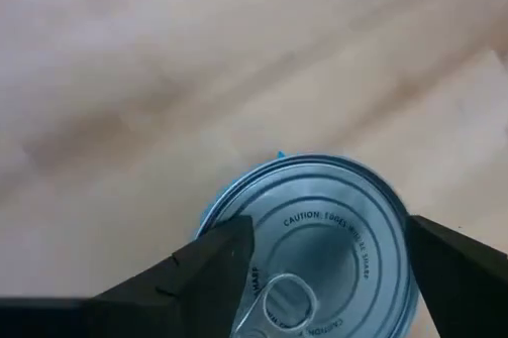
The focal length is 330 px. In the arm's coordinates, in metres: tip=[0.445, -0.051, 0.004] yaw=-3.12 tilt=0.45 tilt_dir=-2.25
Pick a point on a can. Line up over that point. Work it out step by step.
Can: pixel (312, 242)
Spot straight below the gripper: (327, 226)
Gap right in the image ≈ -0.005 m
Gap up in the image ≈ -0.006 m
Image right, in the arm's axes = (cos(yaw), sin(yaw)) = (cos(-3.12), sin(-3.12)) = (-1.000, -0.022)
Image up, in the arm's axes = (-sin(yaw), cos(yaw)) = (0.022, -1.000)
Move = gap right · image right + gap up · image up = -0.005 · (-1.000, -0.022) + (-0.006) · (0.022, -1.000) = (0.005, 0.006) m
Goal = tip + move = (0.445, -0.051) + (0.005, 0.006) = (0.450, -0.045) m
Length of the move = √(0.005² + 0.006²) = 0.008 m
Lined up before moving (within 0.02 m)? 0.008 < 0.02, so yes
